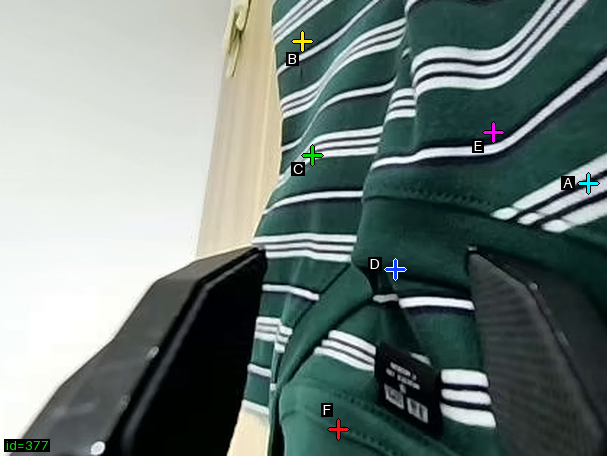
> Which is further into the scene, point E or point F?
Point F
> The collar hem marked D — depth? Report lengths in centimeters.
11.2 centimeters
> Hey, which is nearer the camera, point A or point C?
Point A
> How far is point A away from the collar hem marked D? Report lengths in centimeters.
5.1 centimeters
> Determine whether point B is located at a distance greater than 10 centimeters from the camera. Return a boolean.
True
